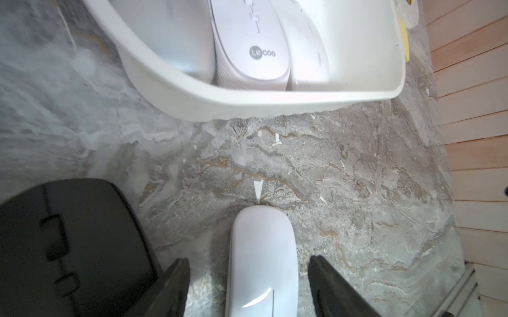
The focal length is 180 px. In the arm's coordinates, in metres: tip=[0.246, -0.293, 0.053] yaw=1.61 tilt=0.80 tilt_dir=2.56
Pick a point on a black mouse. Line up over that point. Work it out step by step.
Black mouse: at (68, 233)
Spot straight below the gripper: (228, 248)
Error right in the picture: about -0.077 m
Error up in the picture: about 0.019 m
Picture right, in the arm's axes = (cos(yaw), sin(yaw)) = (cos(1.61), sin(1.61)) = (-0.039, 0.999)
Picture up, in the arm's axes = (-sin(yaw), cos(yaw)) = (-0.999, -0.039)
Move = error right * picture right + error up * picture up = -0.077 * (-0.039, 0.999) + 0.019 * (-0.999, -0.039) = (-0.016, -0.078) m
Goal = tip + move = (0.246, -0.293) + (-0.016, -0.078) = (0.230, -0.371) m
Length of the move = sqrt((-0.016)^2 + (-0.078)^2) = 0.080 m
Lined up before moving (within 0.02 m)? 0.080 >= 0.02, so no
